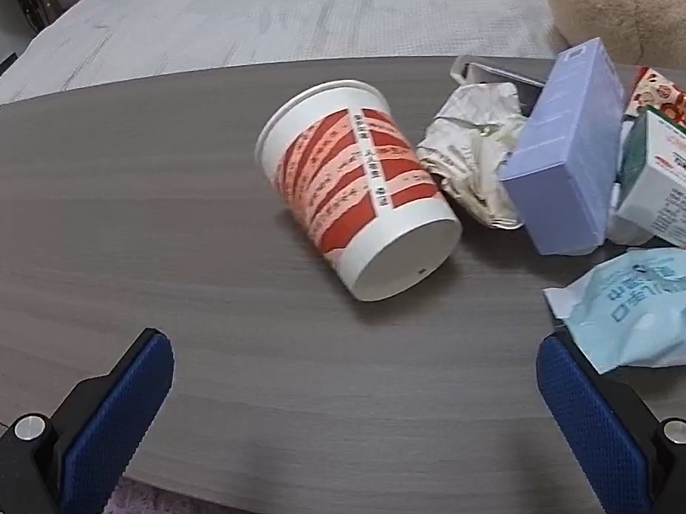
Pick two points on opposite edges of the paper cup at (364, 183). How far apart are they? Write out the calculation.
Real span ~ 5.7 cm
Edges: (299, 223), (415, 153)
Span in the image = sqrt((415 - 299)**2 + (223 - 153)**2) = 135 px
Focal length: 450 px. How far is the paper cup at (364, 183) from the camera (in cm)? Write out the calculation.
Depth = focal length * real span / span in the image = 450 * 5.7 / 135 = 19.0 cm
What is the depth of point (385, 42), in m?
0.547
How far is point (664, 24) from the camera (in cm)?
34.4
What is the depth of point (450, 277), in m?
0.207
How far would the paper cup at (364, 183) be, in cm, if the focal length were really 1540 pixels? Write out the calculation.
Depth = focal length * real span / span in the image = 1540 * 5.7 / 135 = 65.0 cm
